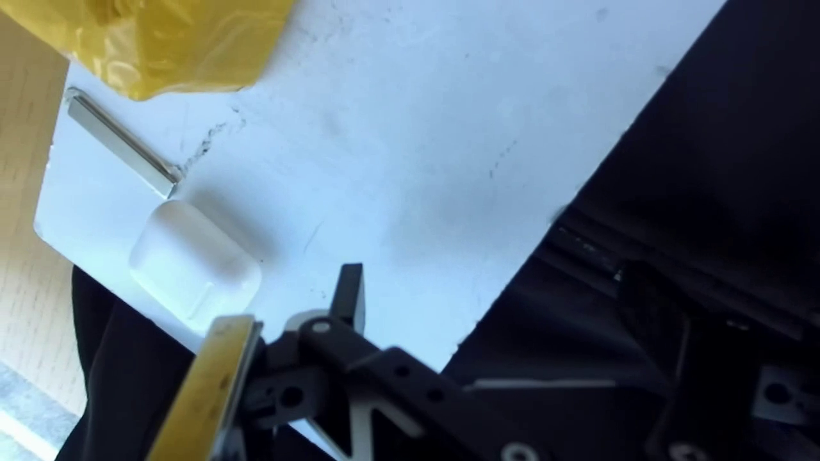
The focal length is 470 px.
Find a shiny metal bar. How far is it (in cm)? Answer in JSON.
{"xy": [121, 144], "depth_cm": 19.9}
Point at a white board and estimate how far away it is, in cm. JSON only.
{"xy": [397, 161], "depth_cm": 17.1}
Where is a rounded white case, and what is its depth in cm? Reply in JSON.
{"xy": [192, 263], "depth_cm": 18.5}
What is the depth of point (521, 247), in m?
0.168
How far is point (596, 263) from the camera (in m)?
0.168
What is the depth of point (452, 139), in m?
0.164
